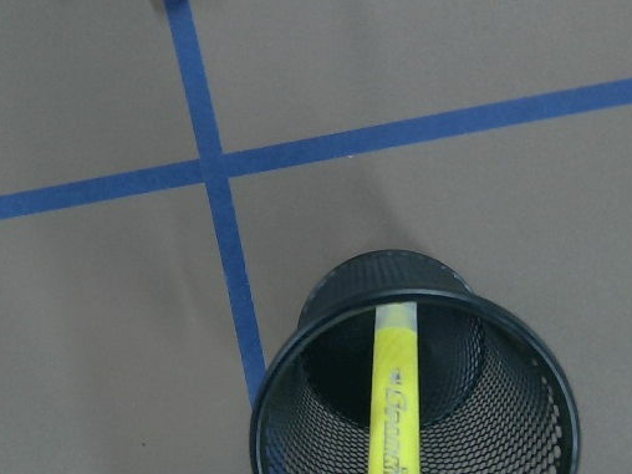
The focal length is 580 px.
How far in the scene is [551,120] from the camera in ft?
0.768

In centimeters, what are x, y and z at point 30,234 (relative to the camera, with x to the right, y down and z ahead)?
(-12.3, -0.1, 25.3)

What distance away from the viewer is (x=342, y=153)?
9.48 inches

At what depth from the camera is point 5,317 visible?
0.845ft

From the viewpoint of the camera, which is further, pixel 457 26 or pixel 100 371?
pixel 100 371

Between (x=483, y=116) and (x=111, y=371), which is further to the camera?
(x=111, y=371)

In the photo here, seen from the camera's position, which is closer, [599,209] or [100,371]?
[599,209]

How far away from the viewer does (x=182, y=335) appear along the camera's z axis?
254 mm

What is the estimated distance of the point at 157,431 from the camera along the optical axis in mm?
259

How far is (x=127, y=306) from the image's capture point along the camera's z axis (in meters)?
0.254

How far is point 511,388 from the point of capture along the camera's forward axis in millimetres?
225

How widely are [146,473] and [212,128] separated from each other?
15.8 cm

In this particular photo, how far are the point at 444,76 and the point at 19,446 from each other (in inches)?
9.82

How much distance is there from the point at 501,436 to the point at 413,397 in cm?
5.7

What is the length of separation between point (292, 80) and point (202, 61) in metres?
0.038

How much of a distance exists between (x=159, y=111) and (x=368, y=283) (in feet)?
0.386

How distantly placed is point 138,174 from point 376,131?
3.99 inches

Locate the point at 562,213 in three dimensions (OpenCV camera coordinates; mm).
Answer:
(102, -10, 238)

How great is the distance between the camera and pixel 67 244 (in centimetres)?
25.2

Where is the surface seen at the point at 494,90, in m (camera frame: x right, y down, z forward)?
(0.072, -0.059, 0.234)

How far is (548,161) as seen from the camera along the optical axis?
0.236 meters
